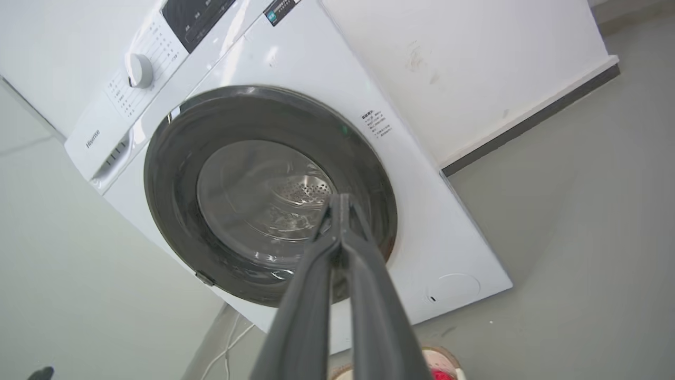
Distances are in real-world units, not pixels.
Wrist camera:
Query: how far apart point (624, 118) and point (317, 30)
Reply in plain English.
Result: They're about 911 mm apart.
Query: Which is further into the scene, point (245, 341) or point (624, 118)? Reply in plain English.
Result: Looks like point (245, 341).
Query: Need depth of point (511, 35) from the camera. Reply in plain English.
Result: 823 mm from the camera.
Query: Which is more close to camera, point (288, 34) or point (132, 157)? Reply in plain English.
Result: Point (288, 34) is closer to the camera.
Query: Order point (261, 306) and point (317, 30) by distance to the camera: which is closest? Reply in plain English.
Result: Point (317, 30) is nearer the lens.
Query: how far between point (288, 34) and point (511, 35)
Reply in plain English.
Result: It's about 827 mm.
